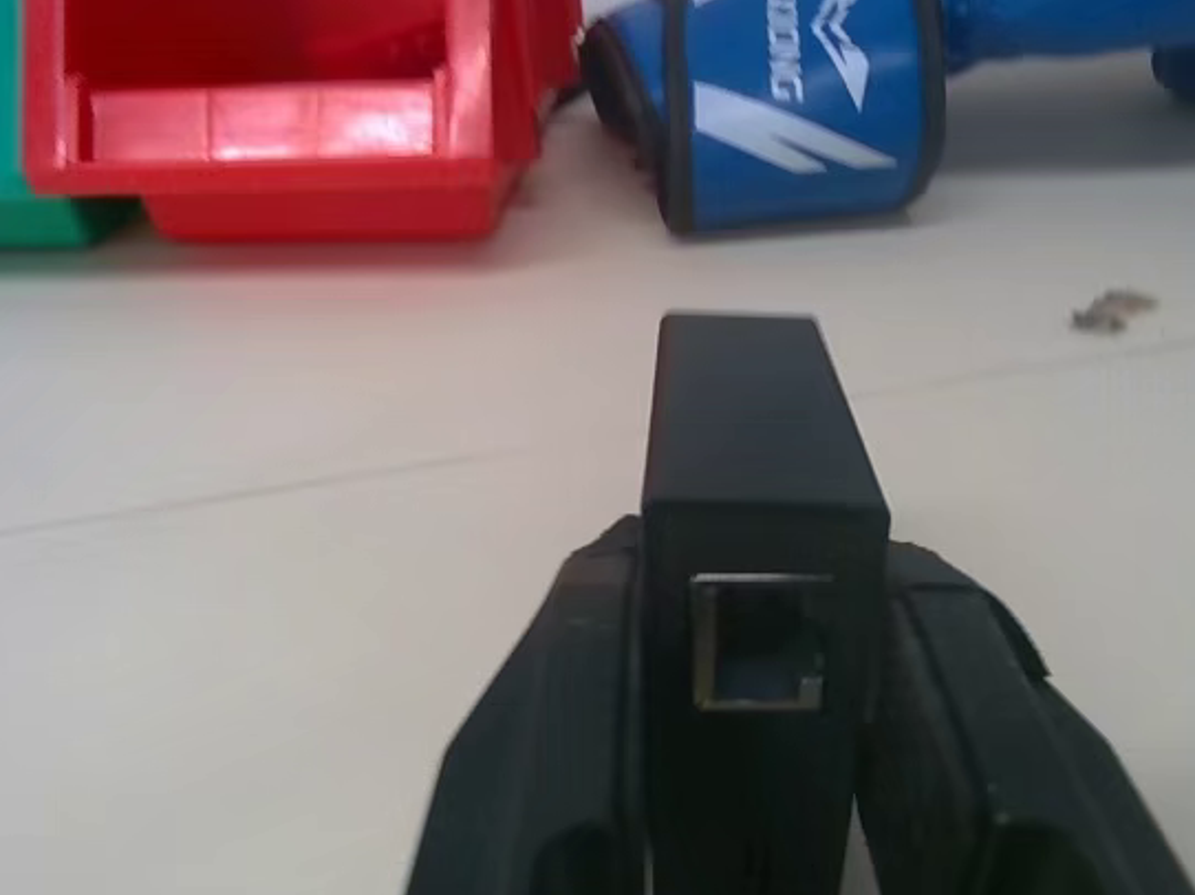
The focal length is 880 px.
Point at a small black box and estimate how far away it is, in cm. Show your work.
Position in the image: (766, 514)
Opposite edges: (642, 634), (880, 642)
Size in the image = √((880 - 642)² + (642 - 634)²) = 238 px
True size ≈ 2.0 cm
Distance = focal length × true size / size in the image = 880 × 2.0 / 238 = 7.4 cm
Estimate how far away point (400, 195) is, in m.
0.230
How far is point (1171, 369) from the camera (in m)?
0.193
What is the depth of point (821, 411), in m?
0.084
